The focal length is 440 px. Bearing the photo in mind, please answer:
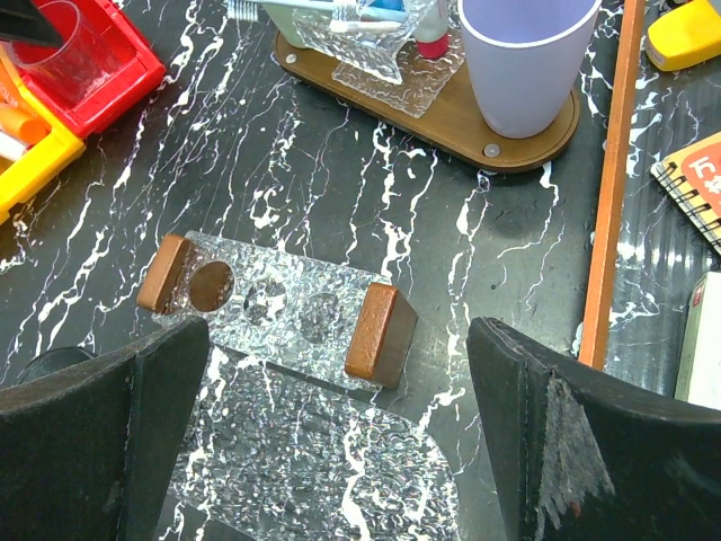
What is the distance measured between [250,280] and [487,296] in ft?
0.57

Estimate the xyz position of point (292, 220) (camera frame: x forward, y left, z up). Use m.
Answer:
(0.401, 0.062, 0.049)

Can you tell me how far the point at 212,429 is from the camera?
0.36 metres

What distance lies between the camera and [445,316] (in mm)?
336

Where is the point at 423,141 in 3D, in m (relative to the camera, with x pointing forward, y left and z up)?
(0.389, -0.054, 0.117)

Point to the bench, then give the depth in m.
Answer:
(496,271), 0.336 m

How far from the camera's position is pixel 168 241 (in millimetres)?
334

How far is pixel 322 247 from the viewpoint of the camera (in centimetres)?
38.4

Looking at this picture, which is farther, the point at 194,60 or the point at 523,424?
the point at 194,60

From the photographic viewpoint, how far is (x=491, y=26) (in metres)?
0.28

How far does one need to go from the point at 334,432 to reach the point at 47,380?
26.5cm

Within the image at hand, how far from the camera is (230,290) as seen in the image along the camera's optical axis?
13.48 inches

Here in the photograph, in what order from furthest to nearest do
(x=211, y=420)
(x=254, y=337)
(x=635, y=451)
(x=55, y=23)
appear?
(x=55, y=23) → (x=211, y=420) → (x=254, y=337) → (x=635, y=451)

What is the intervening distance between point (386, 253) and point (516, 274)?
103 millimetres

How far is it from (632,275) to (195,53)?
0.50 metres

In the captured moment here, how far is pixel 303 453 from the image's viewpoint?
1.092ft

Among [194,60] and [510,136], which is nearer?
[510,136]

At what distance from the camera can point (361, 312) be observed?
10.73 inches
